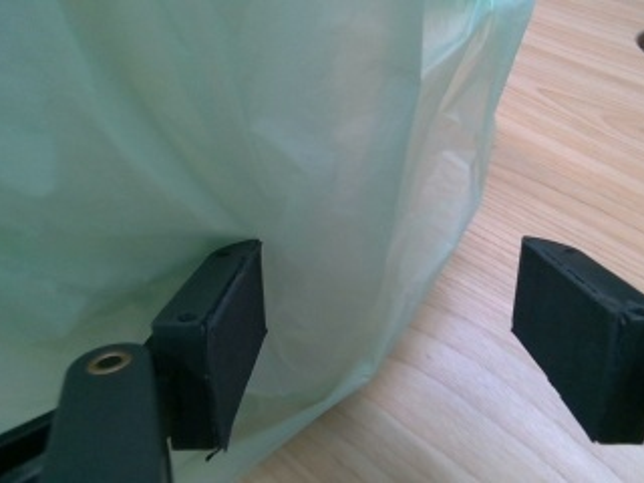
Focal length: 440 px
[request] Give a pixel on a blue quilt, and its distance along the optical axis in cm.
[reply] I can't find the blue quilt in this picture.
